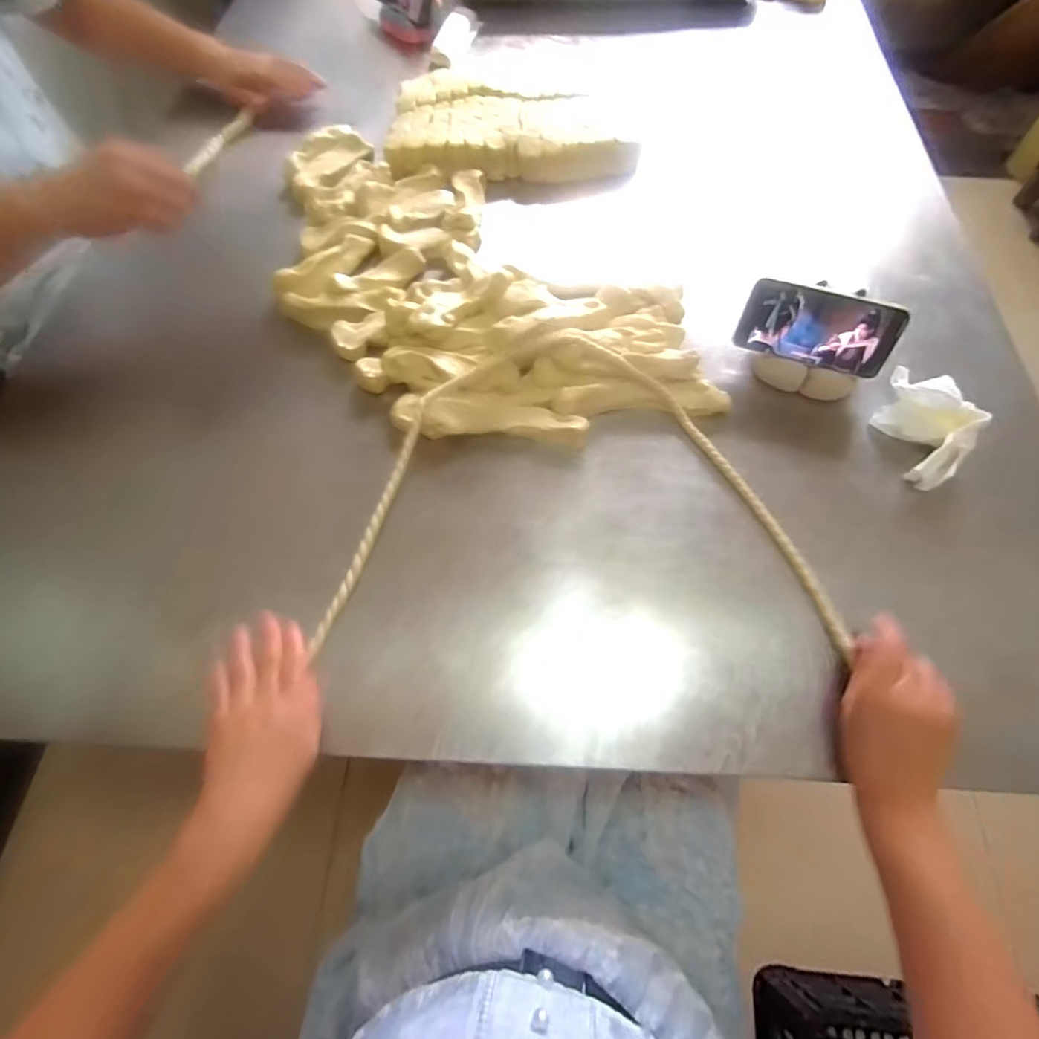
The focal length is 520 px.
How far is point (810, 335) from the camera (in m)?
0.538
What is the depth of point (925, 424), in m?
0.509
